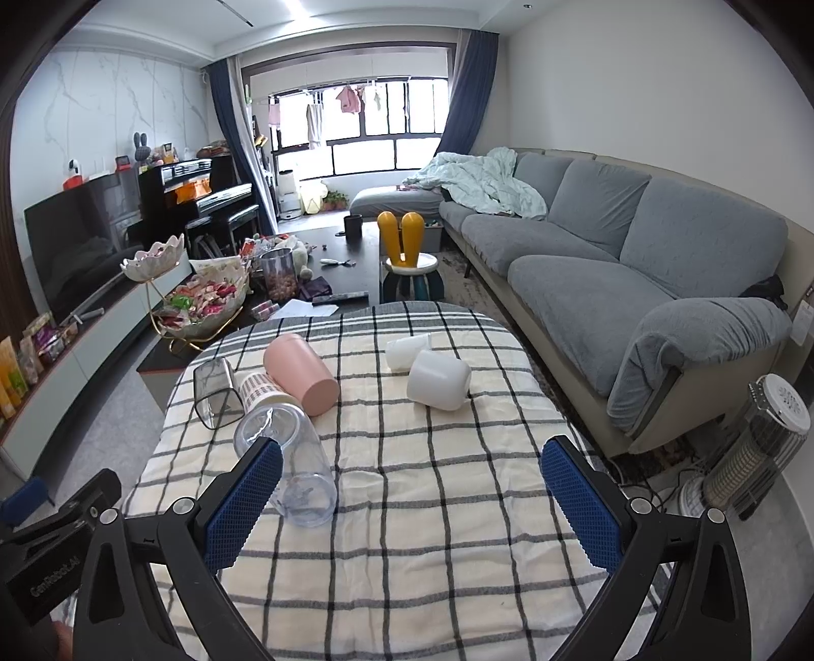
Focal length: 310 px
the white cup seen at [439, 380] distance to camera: 35.6 centimeters
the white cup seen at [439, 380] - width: 6.9 centimeters
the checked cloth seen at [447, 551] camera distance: 24.0 centimeters
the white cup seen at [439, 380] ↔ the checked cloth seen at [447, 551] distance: 18.8 centimeters
